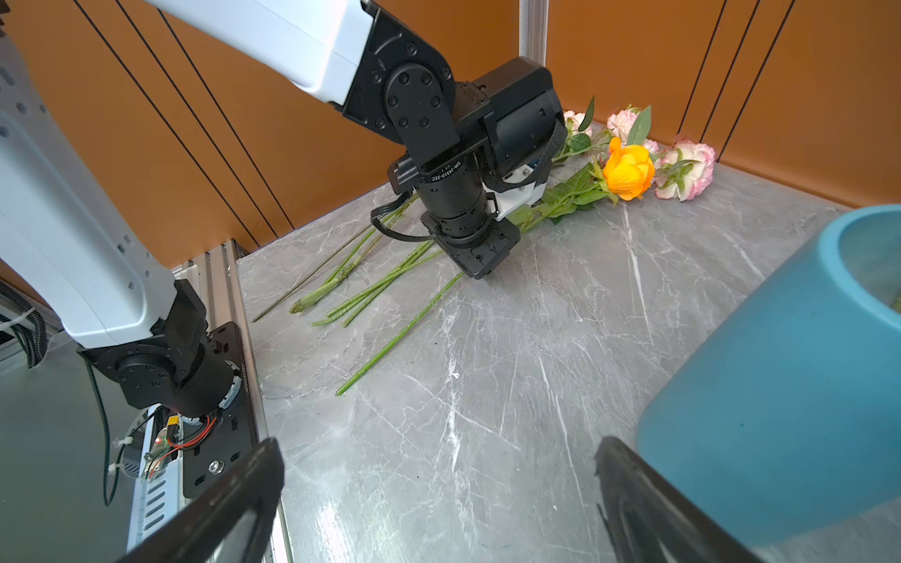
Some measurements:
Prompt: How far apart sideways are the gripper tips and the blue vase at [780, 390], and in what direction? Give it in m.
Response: 0.146 m right

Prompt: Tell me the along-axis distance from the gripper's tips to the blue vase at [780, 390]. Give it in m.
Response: 0.035 m

